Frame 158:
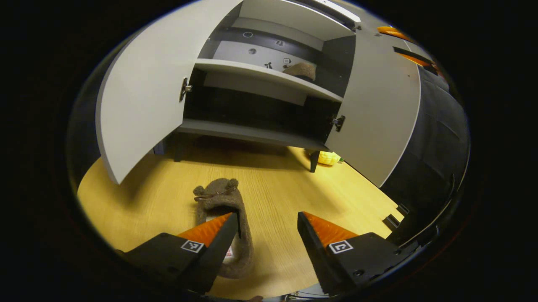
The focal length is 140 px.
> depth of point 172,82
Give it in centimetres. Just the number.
16.9
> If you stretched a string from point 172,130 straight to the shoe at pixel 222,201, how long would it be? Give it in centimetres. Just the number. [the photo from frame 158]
21.2
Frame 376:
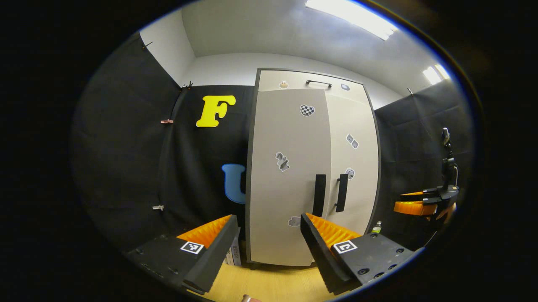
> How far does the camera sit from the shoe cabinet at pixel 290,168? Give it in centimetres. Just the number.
40.5
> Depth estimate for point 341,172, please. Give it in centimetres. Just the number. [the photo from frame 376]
42.4
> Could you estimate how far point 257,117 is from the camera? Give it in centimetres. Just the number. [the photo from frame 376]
45.7
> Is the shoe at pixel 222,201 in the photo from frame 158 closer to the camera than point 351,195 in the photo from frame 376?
Yes.
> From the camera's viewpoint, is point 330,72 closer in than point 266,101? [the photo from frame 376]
No.
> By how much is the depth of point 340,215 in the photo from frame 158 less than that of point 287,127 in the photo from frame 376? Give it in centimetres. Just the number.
12.5
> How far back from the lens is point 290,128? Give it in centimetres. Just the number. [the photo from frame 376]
42.4
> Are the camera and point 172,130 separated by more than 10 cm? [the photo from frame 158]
Yes.
